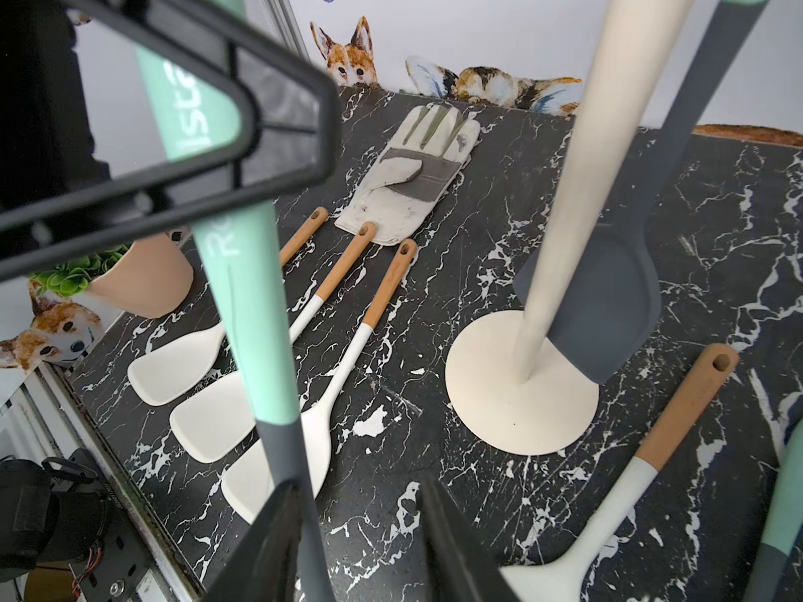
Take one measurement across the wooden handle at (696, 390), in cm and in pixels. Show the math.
Real size ≈ 12.0 cm
Edges: (648, 462), (727, 346)
Size in the image = √((727 - 648)² + (462 - 346)²) = 140 px
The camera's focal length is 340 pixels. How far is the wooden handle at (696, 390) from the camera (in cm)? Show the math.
Distance = focal length · real size / size in the image = 340 · 12.0 / 140 = 29.1 cm
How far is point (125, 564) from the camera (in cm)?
35.9
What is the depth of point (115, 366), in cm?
51.2
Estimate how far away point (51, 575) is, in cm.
34.9
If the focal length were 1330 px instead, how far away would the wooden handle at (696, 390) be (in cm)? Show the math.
Distance = focal length · real size / size in the image = 1330 · 12.0 / 140 = 114.0 cm
